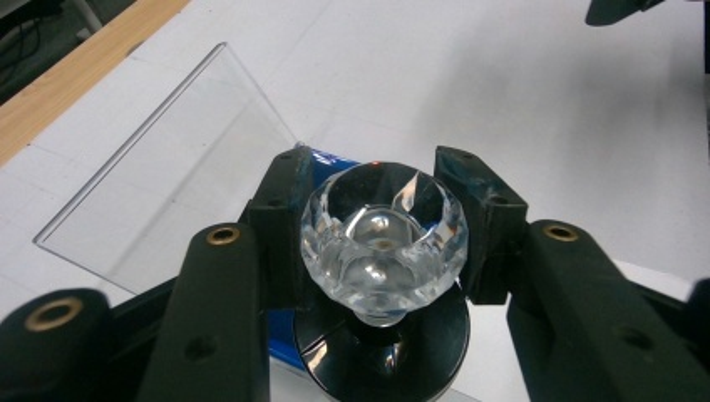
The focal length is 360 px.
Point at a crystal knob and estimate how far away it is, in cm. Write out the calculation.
Pixel: (382, 221)
Endpoints: (326, 181), (439, 293)
Apparent size = √((439 - 326)² + (293 - 181)²) = 159 px
Actual size ≈ 4.0 cm
Depth = focal length · actual size / apparent size = 360 · 4.0 / 159 = 9.1 cm
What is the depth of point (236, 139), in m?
0.29
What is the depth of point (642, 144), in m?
0.26
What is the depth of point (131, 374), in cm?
6.4
